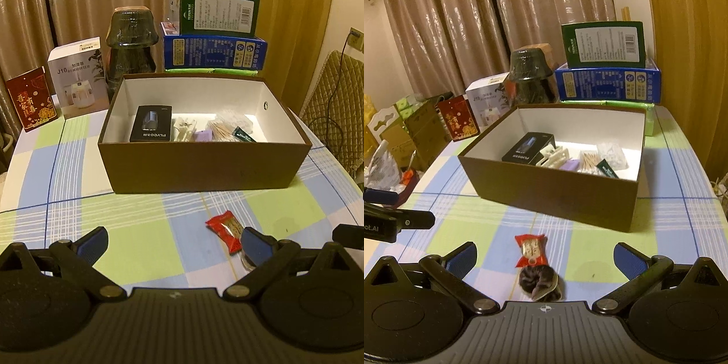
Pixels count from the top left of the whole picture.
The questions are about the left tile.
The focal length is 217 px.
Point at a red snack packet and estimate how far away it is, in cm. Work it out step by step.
Location: (226, 230)
Opposite edges: (220, 238), (239, 222)
Span in pixels = sqrt((239 - 220)**2 + (238 - 222)**2) = 25 px
Actual span ~ 3.9 cm
Distance = focal length * actual span / span in pixels = 217 * 3.9 / 25 = 33.9 cm
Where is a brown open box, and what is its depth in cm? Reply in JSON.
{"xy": [202, 172], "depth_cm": 34.7}
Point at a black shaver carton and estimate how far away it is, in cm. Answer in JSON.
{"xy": [151, 124], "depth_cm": 44.1}
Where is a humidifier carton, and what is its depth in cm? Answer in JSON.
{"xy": [78, 79], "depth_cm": 46.3}
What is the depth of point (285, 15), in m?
0.596
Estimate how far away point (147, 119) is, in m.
0.450
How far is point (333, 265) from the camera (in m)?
0.067
